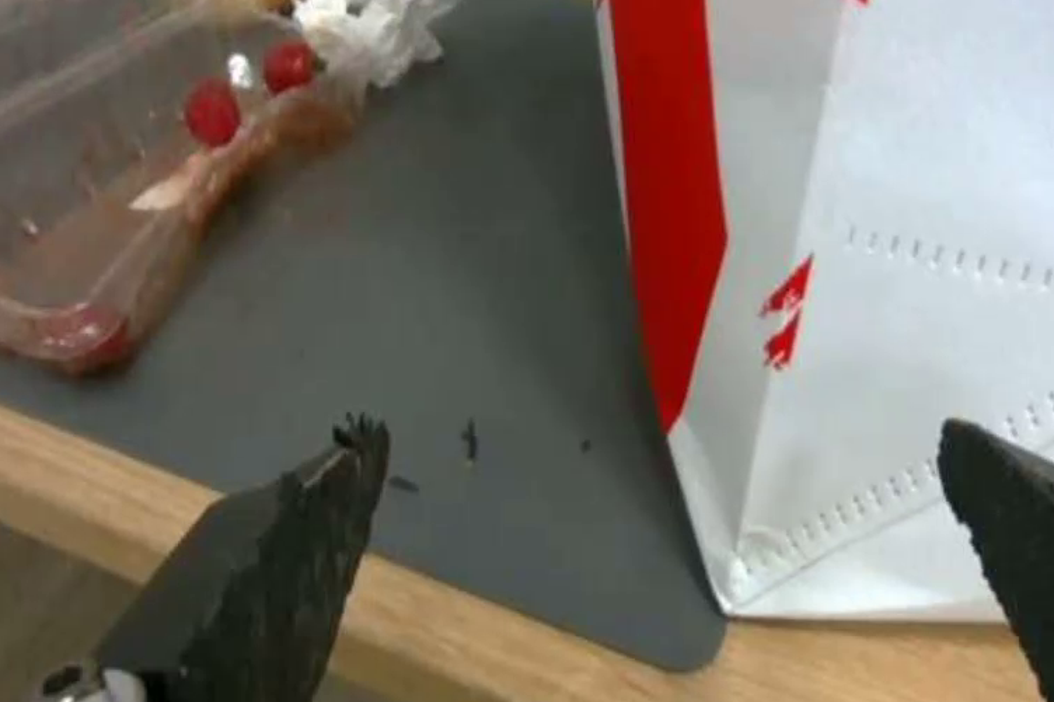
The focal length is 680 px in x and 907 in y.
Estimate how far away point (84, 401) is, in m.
0.227
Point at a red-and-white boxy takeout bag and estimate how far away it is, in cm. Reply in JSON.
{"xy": [953, 177], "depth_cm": 13.9}
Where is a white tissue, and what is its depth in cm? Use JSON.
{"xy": [370, 44], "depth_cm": 35.3}
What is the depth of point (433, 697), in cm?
19.5
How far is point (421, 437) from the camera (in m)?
0.236
